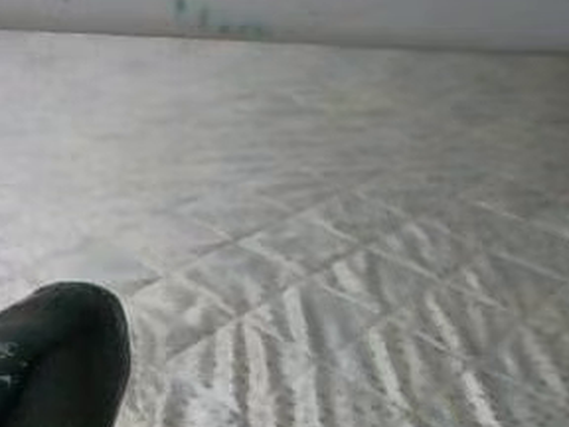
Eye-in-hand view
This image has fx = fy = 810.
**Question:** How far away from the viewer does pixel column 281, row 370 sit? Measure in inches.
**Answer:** Around 26.7 inches.

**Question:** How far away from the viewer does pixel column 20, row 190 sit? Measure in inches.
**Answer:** Around 35.9 inches.

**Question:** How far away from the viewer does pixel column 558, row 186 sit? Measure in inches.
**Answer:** Around 39.8 inches.

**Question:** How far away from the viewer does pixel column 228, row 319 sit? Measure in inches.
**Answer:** Around 28.9 inches.

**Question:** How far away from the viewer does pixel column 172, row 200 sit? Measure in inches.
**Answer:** Around 36.0 inches.

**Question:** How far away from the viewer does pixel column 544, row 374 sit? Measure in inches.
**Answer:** Around 27.3 inches.

